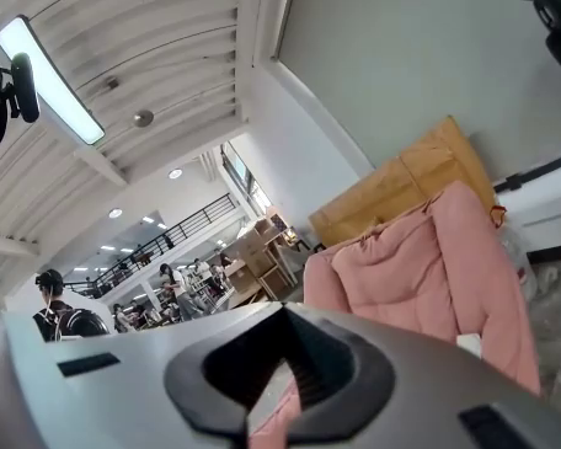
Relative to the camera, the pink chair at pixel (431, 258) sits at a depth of 14.8 in.
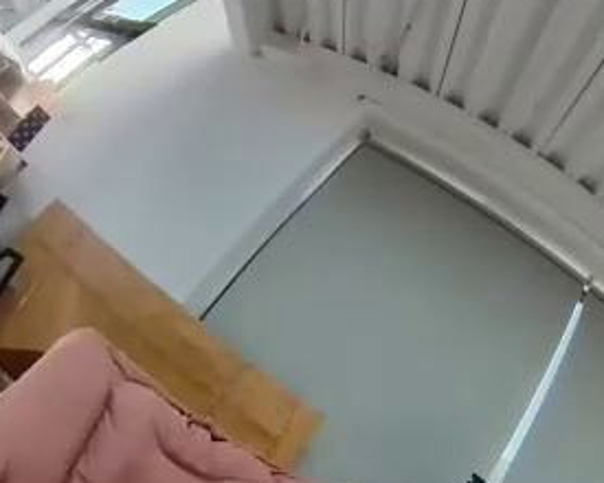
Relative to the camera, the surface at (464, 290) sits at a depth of 60.7 in.
